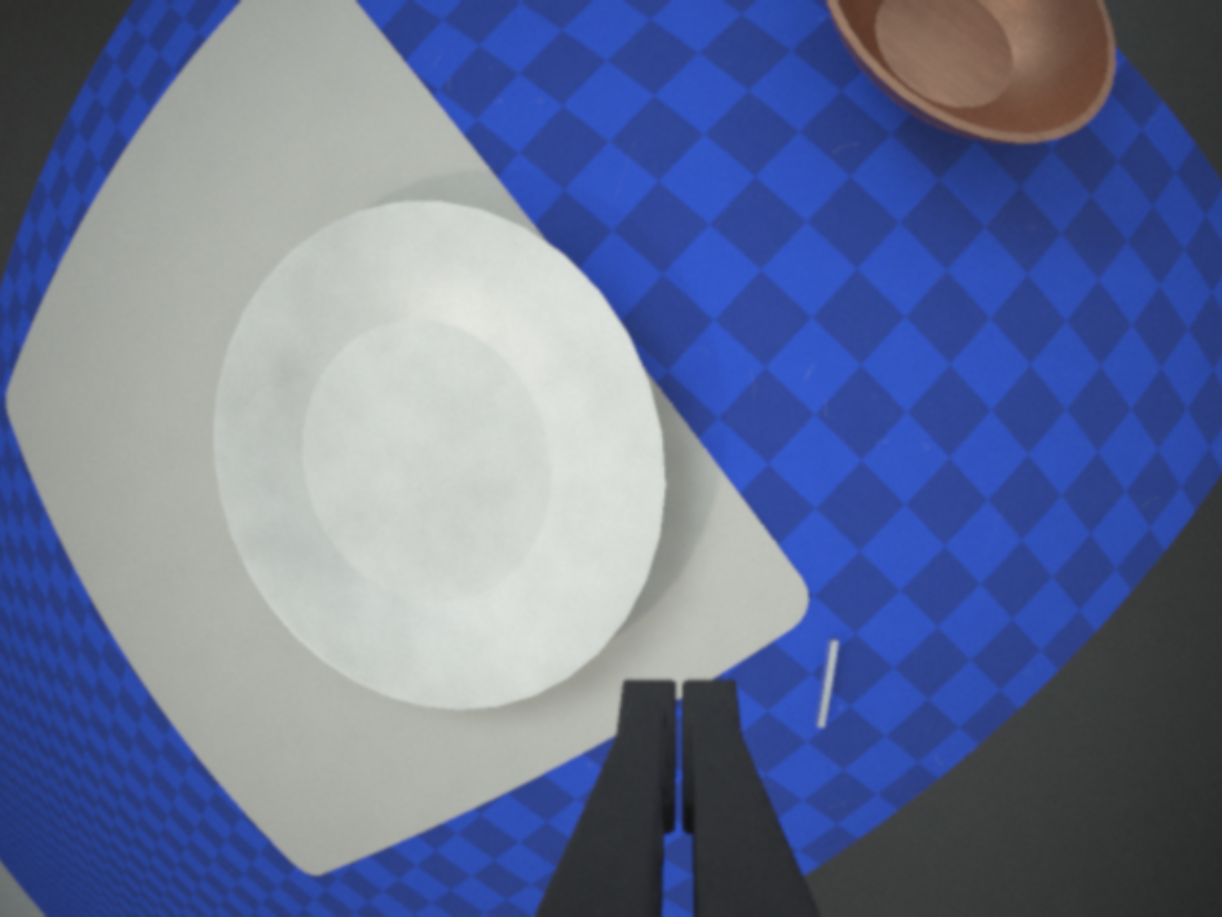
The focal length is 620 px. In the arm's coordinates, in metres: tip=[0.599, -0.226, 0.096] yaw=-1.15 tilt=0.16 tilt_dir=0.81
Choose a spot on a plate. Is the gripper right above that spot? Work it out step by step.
Plate: pixel (440, 455)
Where the gripper would land: (703, 497)
Gap right in the picture ≈ -0.099 m
Gap up in the picture ≈ 0.015 m
Picture right, in the arm's axes = (cos(yaw), sin(yaw)) = (cos(-1.15), sin(-1.15)) = (0.408, -0.913)
Picture up, in the arm's axes = (-sin(yaw), cos(yaw)) = (0.913, 0.408)
Move = gap right * picture right + gap up * picture up = -0.099 * (0.408, -0.913) + 0.015 * (0.913, 0.408) = (-0.027, 0.097) m
New position = tip + move = (0.599, -0.226) + (-0.027, 0.097) = (0.572, -0.129) m
Length of the move = sqrt((-0.027)^2 + 0.097^2) = 0.101 m
Lined up (within 0.02 m)? 0.101 >= 0.02, so no
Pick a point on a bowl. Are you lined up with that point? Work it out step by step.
Bowl: pixel (986, 62)
Where the gripper would land: (703, 497)
Gap right in the picture ≈ 0.110 m
Gap up in the picture ≈ 0.169 m
Picture right, in the arm's axes = (cos(yaw), sin(yaw)) = (cos(-1.15), sin(-1.15)) = (0.408, -0.913)
Picture up, in the arm's axes = (-sin(yaw), cos(yaw)) = (0.913, 0.408)
Move = gap right * picture right + gap up * picture up = 0.110 * (0.408, -0.913) + 0.169 * (0.913, 0.408) = (0.199, -0.031) m
New position = tip + move = (0.599, -0.226) + (0.199, -0.031) = (0.798, -0.257) m
Length of the move = sqrt(0.199^2 + (-0.031)^2) = 0.201 m
Lined up (within 0.02 m)? 0.201 >= 0.02, so no
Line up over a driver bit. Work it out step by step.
Driver bit: pixel (827, 681)
Where the gripper would land: (703, 497)
Gap right in the picture ≈ 0.050 m
Gap up in the picture ≈ -0.074 m
Picture right, in the arm's axes = (cos(yaw), sin(yaw)) = (cos(-1.15), sin(-1.15)) = (0.408, -0.913)
Picture up, in the arm's axes = (-sin(yaw), cos(yaw)) = (0.913, 0.408)
Move = gap right * picture right + gap up * picture up = 0.050 * (0.408, -0.913) + (-0.074) * (0.913, 0.408) = (-0.047, -0.076) m
New position = tip + move = (0.599, -0.226) + (-0.047, -0.076) = (0.552, -0.302) m
Length of the move = sqrt((-0.047)^2 + (-0.076)^2) = 0.089 m
Lined up already (within 0.02 m)? 0.089 >= 0.02, so no
